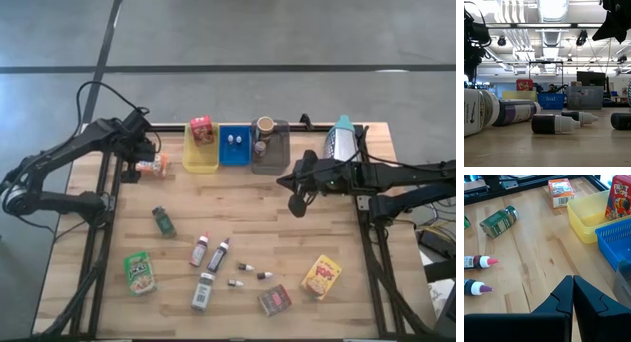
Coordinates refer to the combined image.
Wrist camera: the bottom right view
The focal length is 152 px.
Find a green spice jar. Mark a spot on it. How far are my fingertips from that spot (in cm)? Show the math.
Where the fingertips would meet: pixel (576, 283), depth: about 10.9 cm
Green spice jar: pixel (499, 222), depth: about 42.6 cm
Ahead = object depth - fingertip depth = 42.6 - 10.9 = 31.7 cm
Right of the fingertips: about -18.6 cm
Down from the fingertips: about -11.9 cm
Distance = sqrt(ahead^2 + right^2 + down^2) = sqrt(31.7^2 + (-18.6)^2 + (-11.9)^2) = 38.6 cm
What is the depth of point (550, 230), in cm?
44.9
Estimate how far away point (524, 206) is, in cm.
53.0
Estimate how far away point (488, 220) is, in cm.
42.2
